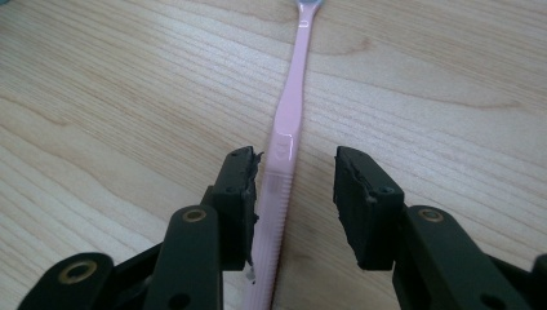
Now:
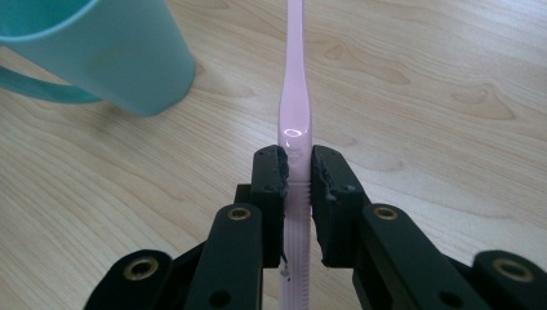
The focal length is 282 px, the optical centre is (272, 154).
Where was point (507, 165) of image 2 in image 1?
[521, 29]
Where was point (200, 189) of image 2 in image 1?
[88, 106]
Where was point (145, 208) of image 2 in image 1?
[17, 140]
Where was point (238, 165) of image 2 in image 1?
[135, 68]
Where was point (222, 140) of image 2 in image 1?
[109, 31]
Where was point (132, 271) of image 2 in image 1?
on the gripper
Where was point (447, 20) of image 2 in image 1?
out of view
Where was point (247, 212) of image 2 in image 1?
on the gripper
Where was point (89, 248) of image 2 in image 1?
out of view
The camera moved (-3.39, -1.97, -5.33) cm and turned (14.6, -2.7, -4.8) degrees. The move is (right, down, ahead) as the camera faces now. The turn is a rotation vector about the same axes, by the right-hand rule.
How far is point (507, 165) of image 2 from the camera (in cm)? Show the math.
Match in image 1: (521, 29)
Lens distortion: small
Without the rotation = (521, 29) rotated by (-14.6, 2.7, 4.8) degrees = (534, 125)
Parallax in y = 125 - 165 = -40 px
Pixels from centre = 125 - 154 = -29 px
Depth = (focal length × move down - pixels from centre × move ahead) / parallax = (282 × (-1.97) - (-29) × (-5.33)) / (-40) = (-555.54 - 154.57) / (-40) = -710.11 / (-40) = 17.8 cm
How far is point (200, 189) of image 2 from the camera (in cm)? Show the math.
Match in image 1: (88, 106)
Lens distortion: small
Without the rotation = (88, 106) rotated by (-14.6, 2.7, 4.8) degrees = (111, 165)
Parallax in x = 111 - 200 = -89 px
Pixels from centre = 111 - 272 = -161 px
Depth = (focal length × move right - pixels from centre × move ahead) / parallax = (282 × (-3.39) - (-161) × (-5.33)) / (-89) = (-955.98 - 858.13) / (-89) = -1814.11 / (-89) = 20.4 cm
